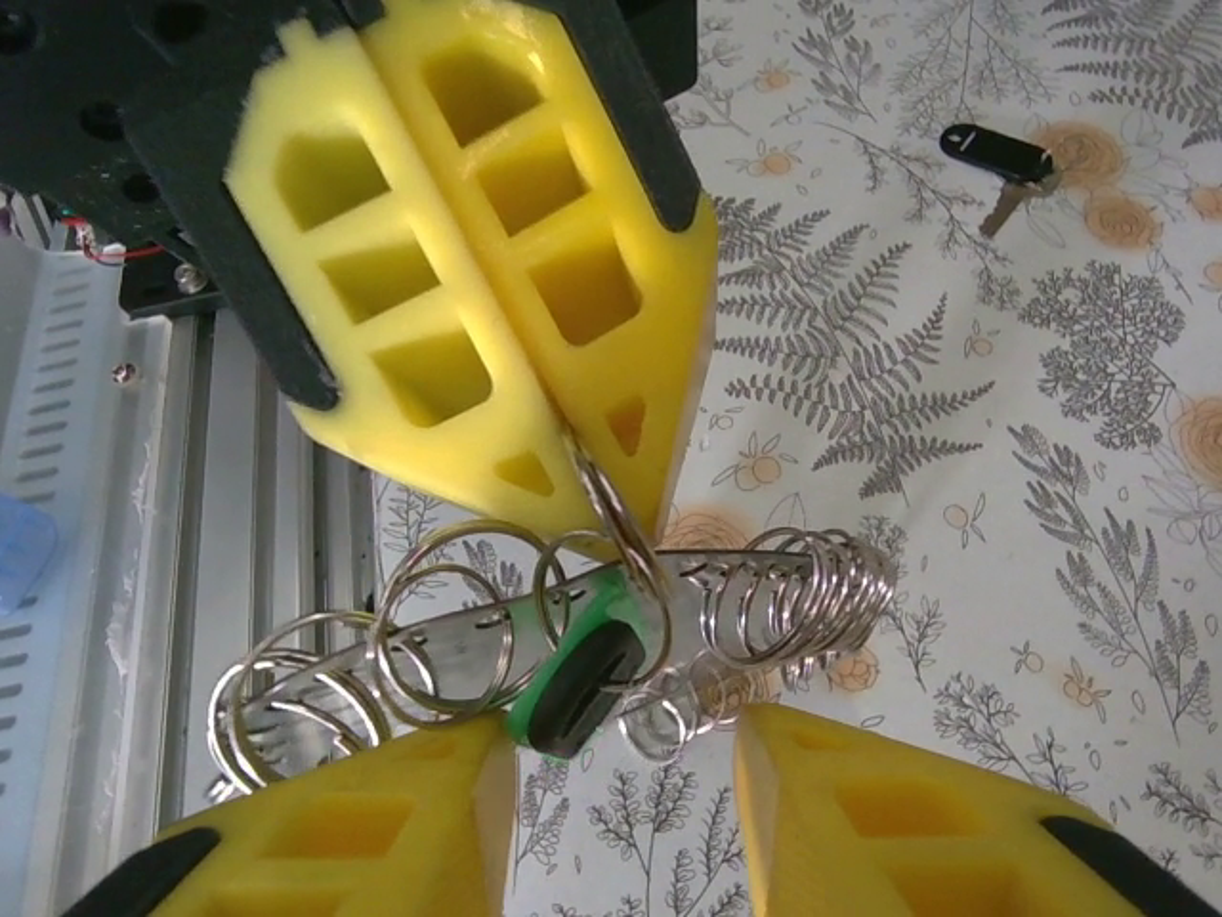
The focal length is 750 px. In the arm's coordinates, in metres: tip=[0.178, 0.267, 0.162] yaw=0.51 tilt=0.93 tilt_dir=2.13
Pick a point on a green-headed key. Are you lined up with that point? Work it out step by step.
Green-headed key: at (583, 669)
Going straight down, the gripper lands at: (626, 742)
Offset right in the picture ≈ -0.004 m
Offset up in the picture ≈ 0.006 m
Picture right, in the arm's axes = (cos(yaw), sin(yaw)) = (cos(0.51), sin(0.51)) = (0.873, 0.488)
Picture up, in the arm's axes = (-sin(yaw), cos(yaw)) = (-0.488, 0.873)
Move = offset right × picture right + offset up × picture up = -0.004 × (0.873, 0.488) + 0.006 × (-0.488, 0.873) = (-0.006, 0.003) m
New position = tip + move = (0.178, 0.267) + (-0.006, 0.003) = (0.172, 0.270) m
Distance to move = √((-0.006)² + 0.003²) = 0.007 m
Lined up (within 0.02 m)? 0.007 < 0.02, so yes
